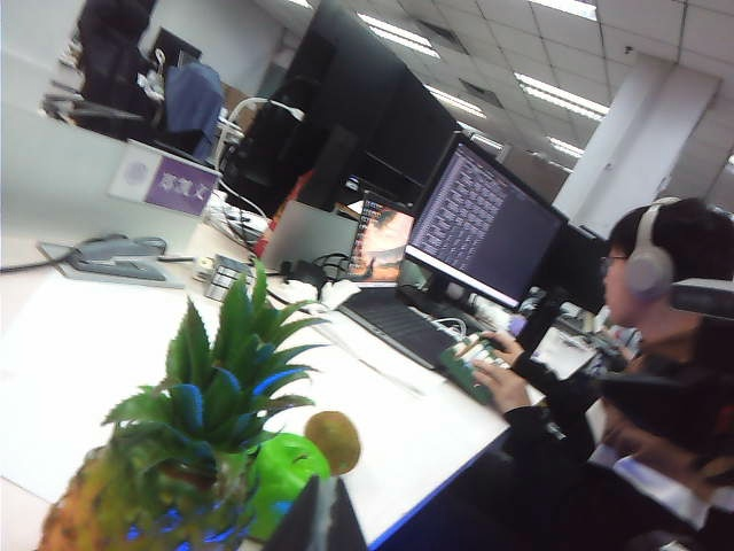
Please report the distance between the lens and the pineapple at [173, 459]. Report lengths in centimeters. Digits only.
25.9
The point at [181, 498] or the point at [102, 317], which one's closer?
point at [181, 498]
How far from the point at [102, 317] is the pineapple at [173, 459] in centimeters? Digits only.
41.0
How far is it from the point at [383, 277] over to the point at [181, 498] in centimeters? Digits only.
106.1
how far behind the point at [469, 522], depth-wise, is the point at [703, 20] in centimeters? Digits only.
236.3
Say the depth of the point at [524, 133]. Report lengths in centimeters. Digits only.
705.0
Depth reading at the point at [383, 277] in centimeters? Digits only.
130.4
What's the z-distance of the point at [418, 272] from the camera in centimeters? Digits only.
183.3
